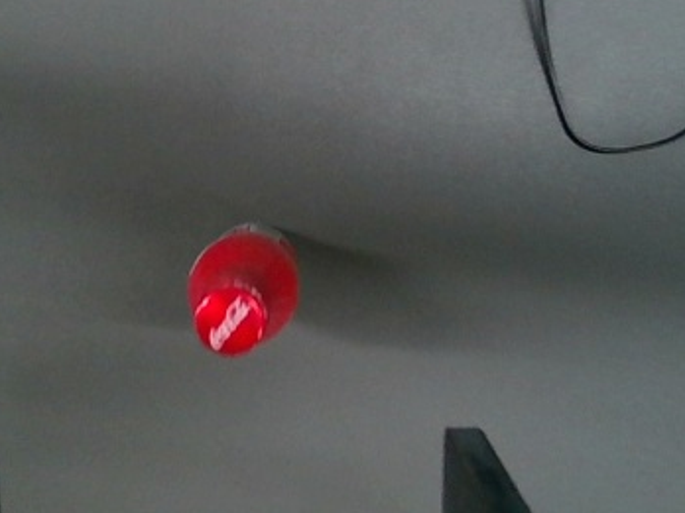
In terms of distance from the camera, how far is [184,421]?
1.536 ft

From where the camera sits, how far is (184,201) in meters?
0.455

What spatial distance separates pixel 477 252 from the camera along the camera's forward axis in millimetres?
474

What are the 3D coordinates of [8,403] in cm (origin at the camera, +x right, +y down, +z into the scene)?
(-20.6, 9.2, 45.8)

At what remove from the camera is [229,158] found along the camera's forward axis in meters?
0.455

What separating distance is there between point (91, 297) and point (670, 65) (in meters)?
0.380

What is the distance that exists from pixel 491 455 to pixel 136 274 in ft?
1.183

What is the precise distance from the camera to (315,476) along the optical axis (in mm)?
478

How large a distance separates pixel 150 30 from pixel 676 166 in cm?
33.0

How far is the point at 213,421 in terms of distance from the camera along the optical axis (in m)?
0.470

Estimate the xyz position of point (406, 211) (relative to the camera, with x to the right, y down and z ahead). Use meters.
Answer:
(0.038, -0.028, 0.467)

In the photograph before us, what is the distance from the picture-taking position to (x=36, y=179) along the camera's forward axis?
1.463 feet

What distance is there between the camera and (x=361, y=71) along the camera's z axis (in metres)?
0.457

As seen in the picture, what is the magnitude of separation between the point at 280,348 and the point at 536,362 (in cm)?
15.6

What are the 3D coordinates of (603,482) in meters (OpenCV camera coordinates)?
(0.157, 0.136, 0.494)

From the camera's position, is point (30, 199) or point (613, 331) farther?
point (613, 331)

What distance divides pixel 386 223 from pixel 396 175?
29mm

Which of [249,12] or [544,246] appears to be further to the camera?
[544,246]

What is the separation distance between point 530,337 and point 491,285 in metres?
0.039

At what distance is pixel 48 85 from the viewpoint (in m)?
0.441
